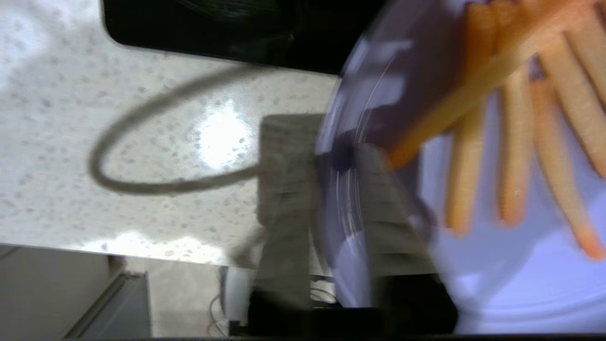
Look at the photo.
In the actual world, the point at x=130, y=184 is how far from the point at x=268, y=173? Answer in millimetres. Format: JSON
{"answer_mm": 65}
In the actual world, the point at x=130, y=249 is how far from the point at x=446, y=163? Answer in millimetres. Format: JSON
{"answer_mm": 159}
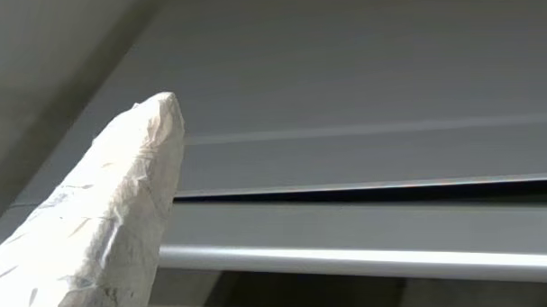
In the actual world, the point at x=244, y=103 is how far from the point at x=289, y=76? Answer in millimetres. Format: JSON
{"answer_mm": 39}
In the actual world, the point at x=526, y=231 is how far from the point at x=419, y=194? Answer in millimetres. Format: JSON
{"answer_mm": 57}
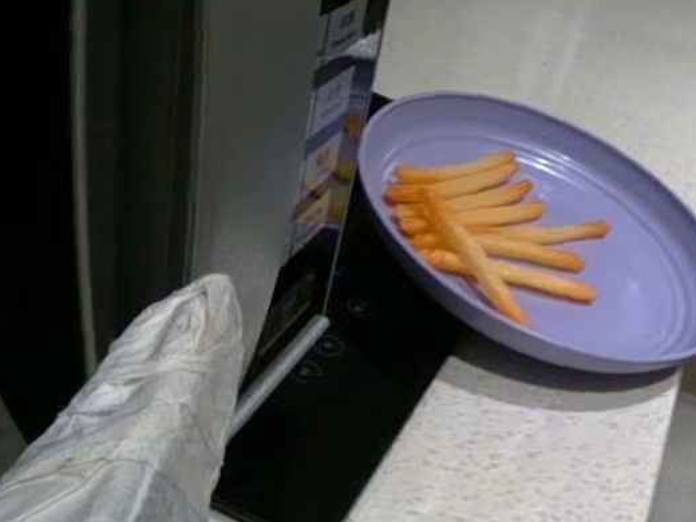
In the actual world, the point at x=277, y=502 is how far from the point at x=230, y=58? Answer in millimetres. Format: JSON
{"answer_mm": 166}
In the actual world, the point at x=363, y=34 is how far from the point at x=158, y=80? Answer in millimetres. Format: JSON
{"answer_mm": 93}
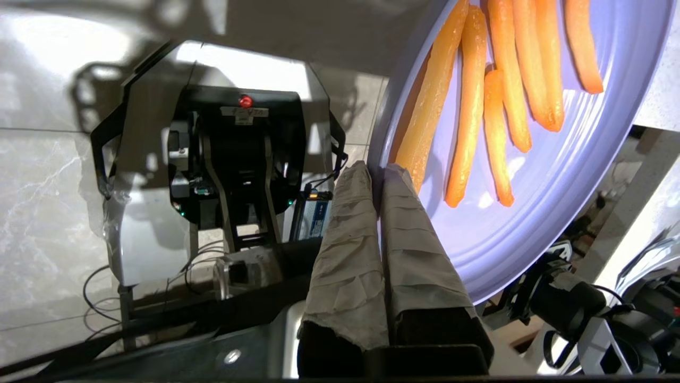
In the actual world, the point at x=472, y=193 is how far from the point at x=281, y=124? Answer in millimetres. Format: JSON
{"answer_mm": 751}
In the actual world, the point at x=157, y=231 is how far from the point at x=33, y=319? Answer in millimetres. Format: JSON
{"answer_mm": 613}
